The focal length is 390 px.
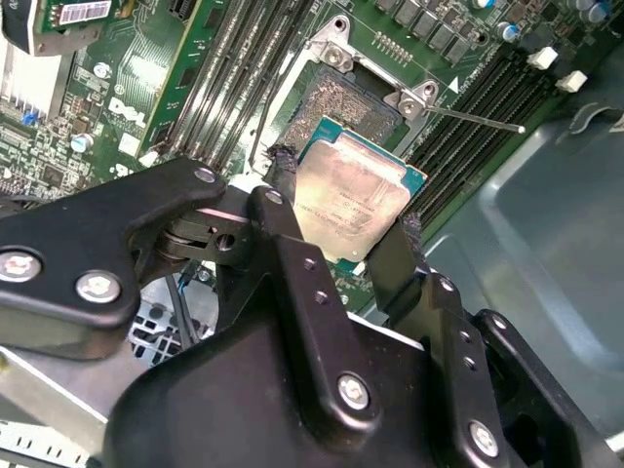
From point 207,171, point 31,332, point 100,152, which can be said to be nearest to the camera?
point 31,332

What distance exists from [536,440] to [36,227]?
11.1 centimetres

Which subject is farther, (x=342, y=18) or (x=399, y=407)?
(x=342, y=18)

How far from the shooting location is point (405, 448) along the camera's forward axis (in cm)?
6.5

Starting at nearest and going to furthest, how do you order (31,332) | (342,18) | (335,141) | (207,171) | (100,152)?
(31,332) < (207,171) < (335,141) < (342,18) < (100,152)

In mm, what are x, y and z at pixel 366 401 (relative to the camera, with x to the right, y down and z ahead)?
(9, 27, 62)

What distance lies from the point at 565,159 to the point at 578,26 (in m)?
0.062

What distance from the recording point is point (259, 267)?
9.2 centimetres

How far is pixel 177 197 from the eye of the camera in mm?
91

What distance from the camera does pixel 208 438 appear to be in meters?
0.052

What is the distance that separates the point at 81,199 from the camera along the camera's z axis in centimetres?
7.5

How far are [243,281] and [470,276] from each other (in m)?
0.147

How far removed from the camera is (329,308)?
7.6 cm

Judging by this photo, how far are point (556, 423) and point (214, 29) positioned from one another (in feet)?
0.634

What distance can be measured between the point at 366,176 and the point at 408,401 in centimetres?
8.2

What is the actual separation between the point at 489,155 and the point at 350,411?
195 mm

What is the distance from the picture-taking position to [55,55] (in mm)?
146

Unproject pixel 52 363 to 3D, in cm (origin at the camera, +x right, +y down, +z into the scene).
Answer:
(-3.9, 2.0, 5.8)

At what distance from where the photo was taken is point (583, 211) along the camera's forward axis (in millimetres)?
165

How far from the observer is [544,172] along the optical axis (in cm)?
19.6

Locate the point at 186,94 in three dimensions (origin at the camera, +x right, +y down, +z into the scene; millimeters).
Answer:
(-63, -70, 196)

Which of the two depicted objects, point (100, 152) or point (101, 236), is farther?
point (100, 152)

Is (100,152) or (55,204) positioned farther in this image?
(100,152)
